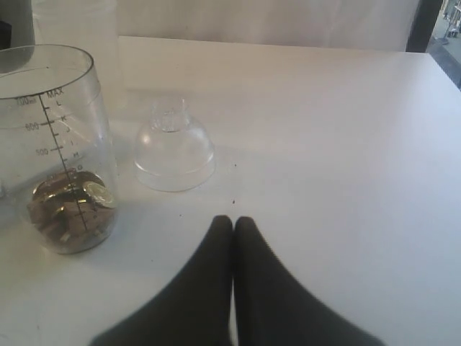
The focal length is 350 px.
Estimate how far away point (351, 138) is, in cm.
44.6
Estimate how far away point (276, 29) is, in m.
0.702
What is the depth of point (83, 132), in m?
0.238
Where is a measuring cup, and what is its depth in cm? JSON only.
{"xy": [58, 173], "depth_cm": 24.1}
